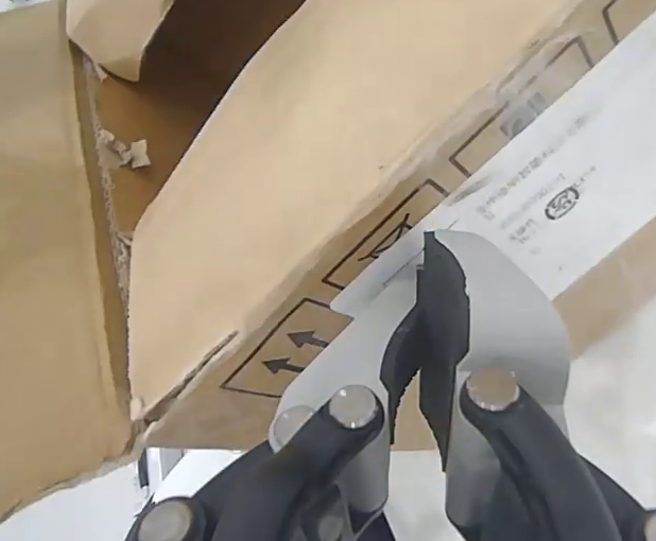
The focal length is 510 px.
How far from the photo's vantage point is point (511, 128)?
10.4cm

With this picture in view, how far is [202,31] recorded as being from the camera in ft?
0.93

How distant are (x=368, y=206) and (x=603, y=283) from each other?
0.335ft

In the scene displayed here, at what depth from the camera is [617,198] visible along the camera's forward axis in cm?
13.1

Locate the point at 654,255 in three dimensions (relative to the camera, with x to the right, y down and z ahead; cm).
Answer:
(11.2, -0.6, 16.0)

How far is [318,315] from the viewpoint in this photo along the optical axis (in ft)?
0.43

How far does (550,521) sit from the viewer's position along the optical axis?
0.207ft

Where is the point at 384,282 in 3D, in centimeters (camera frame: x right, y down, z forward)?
(1.3, 0.3, 13.0)

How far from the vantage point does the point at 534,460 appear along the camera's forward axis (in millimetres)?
70

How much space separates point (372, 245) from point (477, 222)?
0.03 metres

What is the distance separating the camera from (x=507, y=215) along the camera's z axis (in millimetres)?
124

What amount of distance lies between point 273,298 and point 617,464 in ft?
0.52

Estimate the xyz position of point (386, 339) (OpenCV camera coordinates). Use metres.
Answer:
(0.011, 0.014, 0.103)

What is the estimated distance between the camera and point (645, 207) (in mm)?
138

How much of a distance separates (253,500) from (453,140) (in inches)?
2.96

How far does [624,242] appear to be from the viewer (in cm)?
14.8

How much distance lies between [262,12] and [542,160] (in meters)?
0.22
